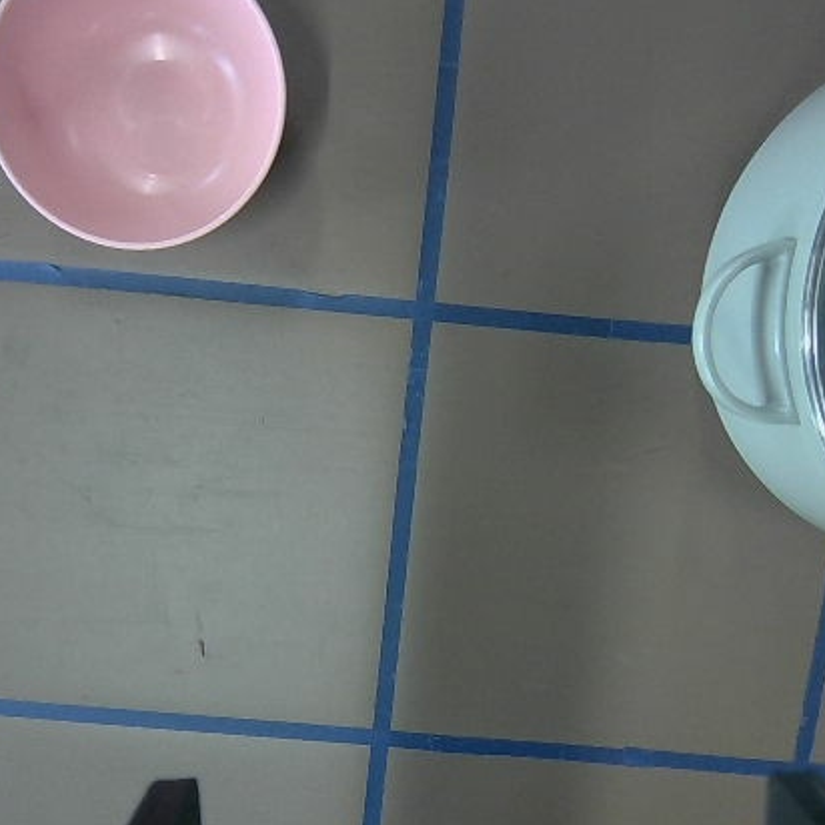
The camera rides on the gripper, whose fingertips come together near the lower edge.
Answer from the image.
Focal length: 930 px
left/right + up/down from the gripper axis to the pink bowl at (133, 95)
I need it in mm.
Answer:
Shift 145mm to the left and 206mm up.
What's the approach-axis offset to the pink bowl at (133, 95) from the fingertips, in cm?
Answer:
Around 31.5cm forward.
